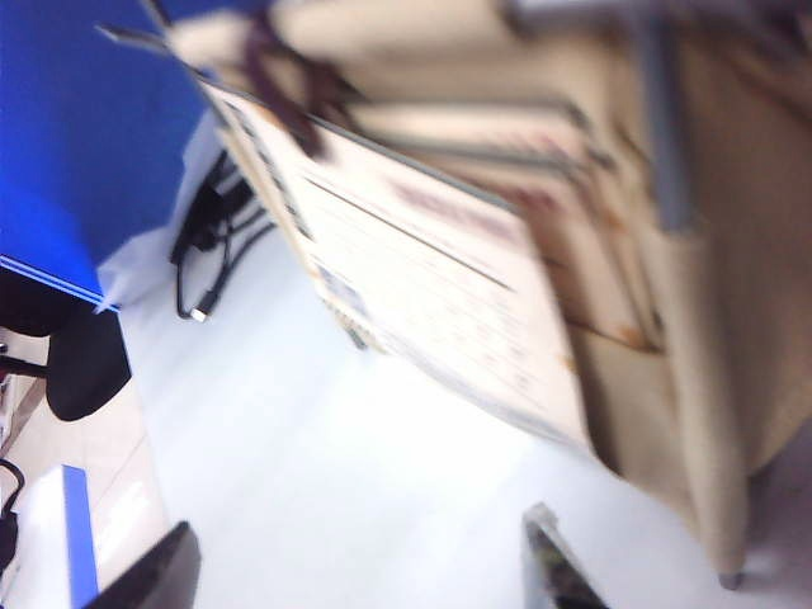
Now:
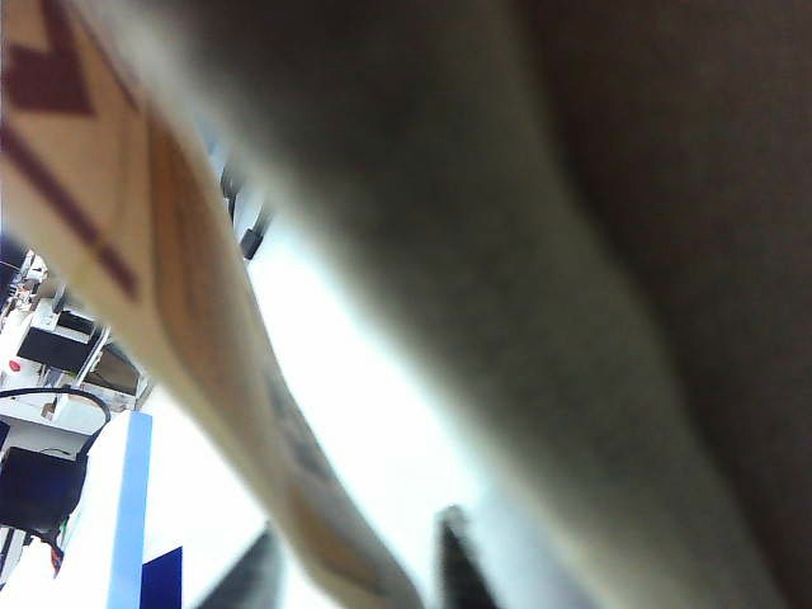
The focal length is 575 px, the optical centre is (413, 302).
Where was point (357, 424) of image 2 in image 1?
[350, 428]
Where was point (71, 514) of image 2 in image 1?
[5, 572]
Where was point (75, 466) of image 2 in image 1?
[6, 524]
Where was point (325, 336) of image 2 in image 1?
[307, 371]
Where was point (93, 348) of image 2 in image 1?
out of view
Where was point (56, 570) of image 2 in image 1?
out of view
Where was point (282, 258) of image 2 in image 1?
[246, 314]
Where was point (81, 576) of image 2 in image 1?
out of view
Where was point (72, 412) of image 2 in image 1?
out of view
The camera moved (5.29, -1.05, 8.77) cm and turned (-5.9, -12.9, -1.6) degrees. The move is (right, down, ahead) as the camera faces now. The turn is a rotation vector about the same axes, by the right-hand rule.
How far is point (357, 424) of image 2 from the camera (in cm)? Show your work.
In image 1: (350, 428)
Lens distortion: small
With the camera's turn undone = (350, 428) rotated by (5.9, 12.9, 1.6) degrees = (477, 367)
Shift in x = 477 - 357 = 120 px
Pixels from centre = 477 - 413 = 64 px
Depth = (focal length * move right - pixels from centre * move ahead) / shift = (575 * 5.29 - 64 * 8.77) / 120 = (3041.75 - 561.28) / 120 = 2480.47 / 120 = 20.7 cm
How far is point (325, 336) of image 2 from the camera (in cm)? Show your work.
In image 1: (307, 371)
Lens distortion: small
With the camera's turn undone = (307, 371) rotated by (5.9, 12.9, 1.6) degrees = (437, 309)
Shift in x = 437 - 325 = 112 px
Pixels from centre = 437 - 413 = 24 px
Depth = (focal length * move right - pixels from centre * move ahead) / shift = (575 * 5.29 - 24 * 8.77) / 112 = (3041.75 - 210.48) / 112 = 2831.27 / 112 = 25.3 cm
